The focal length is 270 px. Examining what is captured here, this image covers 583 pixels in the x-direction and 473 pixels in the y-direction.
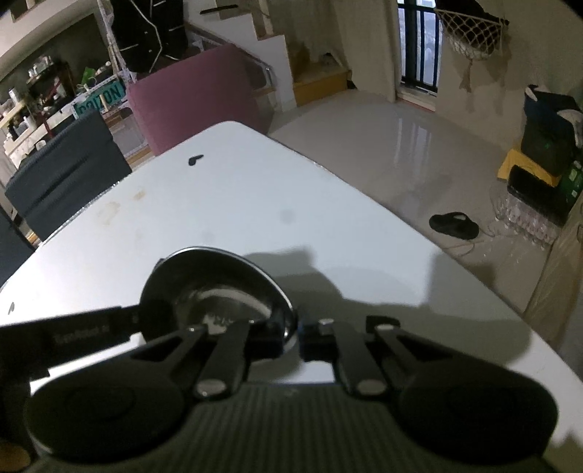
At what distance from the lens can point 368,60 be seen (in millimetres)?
1867

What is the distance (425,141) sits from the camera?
149.9cm

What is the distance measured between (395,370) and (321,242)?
15.3 centimetres

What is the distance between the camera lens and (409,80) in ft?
6.11

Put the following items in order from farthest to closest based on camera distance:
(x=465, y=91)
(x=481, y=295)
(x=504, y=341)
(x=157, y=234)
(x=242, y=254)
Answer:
(x=465, y=91), (x=157, y=234), (x=242, y=254), (x=481, y=295), (x=504, y=341)

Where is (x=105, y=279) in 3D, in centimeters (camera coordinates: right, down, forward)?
(-19.0, 3.2, 22.7)

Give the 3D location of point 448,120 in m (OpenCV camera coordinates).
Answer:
(1.160, -0.952, 1.618)

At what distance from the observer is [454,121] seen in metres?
1.58

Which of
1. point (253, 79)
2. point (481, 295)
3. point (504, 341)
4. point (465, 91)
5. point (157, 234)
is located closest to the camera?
point (504, 341)

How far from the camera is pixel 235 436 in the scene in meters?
0.04

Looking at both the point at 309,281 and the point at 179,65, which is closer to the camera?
the point at 309,281

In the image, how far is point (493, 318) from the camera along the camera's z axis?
0.14 meters

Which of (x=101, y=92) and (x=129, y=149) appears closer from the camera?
(x=101, y=92)

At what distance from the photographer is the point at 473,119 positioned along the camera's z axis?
1.42 meters

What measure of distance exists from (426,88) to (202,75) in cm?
175.9

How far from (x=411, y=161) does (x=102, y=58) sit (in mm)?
2199

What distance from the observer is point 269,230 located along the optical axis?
22.8 centimetres

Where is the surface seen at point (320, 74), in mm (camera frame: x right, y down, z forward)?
(239, -1545, 2041)

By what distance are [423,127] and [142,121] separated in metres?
1.81

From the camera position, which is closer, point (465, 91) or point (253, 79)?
point (465, 91)

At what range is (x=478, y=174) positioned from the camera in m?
1.23

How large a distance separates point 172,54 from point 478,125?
205.0 cm

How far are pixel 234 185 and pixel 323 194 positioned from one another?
0.10 meters
